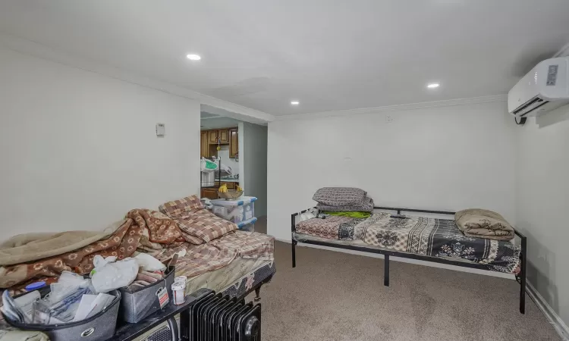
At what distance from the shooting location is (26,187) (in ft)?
6.99

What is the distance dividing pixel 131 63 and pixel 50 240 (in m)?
1.60

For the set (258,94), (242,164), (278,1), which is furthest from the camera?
(242,164)

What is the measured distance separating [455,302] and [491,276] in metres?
1.07

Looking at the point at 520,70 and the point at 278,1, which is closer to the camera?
the point at 278,1

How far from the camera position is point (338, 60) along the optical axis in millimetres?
2371

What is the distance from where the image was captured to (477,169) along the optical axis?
3625 millimetres

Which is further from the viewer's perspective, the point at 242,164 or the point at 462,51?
the point at 242,164

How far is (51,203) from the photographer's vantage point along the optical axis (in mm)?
2268

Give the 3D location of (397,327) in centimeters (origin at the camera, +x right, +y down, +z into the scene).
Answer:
(96, 135, 238)

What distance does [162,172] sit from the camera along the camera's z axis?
3.18 metres

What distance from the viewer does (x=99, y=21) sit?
1.76 m

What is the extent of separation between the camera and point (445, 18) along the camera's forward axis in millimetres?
1695

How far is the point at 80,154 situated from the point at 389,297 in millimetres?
3288

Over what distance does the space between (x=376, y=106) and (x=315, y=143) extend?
114 centimetres

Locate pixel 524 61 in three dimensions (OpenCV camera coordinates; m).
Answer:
(2.07, -0.94, 2.39)

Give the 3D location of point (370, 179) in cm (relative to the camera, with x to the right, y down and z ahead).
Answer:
(134, 15, 432)

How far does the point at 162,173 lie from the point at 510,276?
4336mm

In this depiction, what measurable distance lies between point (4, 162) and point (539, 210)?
15.3 feet

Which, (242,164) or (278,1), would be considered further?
(242,164)

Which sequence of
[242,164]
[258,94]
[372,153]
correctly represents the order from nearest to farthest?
[258,94], [372,153], [242,164]

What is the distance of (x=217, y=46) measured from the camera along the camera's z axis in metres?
2.12

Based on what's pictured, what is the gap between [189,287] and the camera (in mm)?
1989
